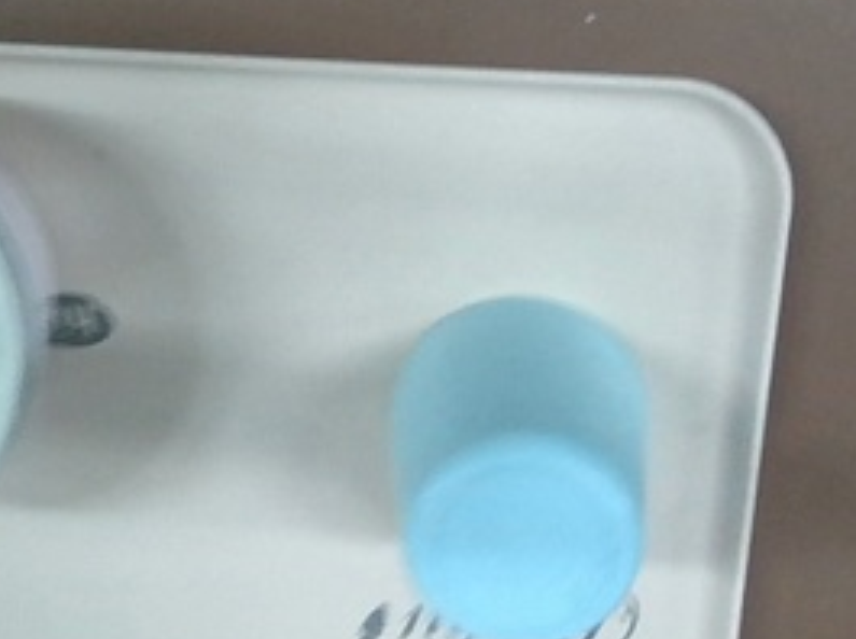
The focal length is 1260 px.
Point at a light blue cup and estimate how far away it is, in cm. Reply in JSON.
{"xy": [521, 398], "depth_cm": 30.1}
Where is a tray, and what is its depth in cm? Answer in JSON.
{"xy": [169, 588], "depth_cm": 38.0}
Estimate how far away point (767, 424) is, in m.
0.370
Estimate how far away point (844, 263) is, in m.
0.356
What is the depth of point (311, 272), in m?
0.350
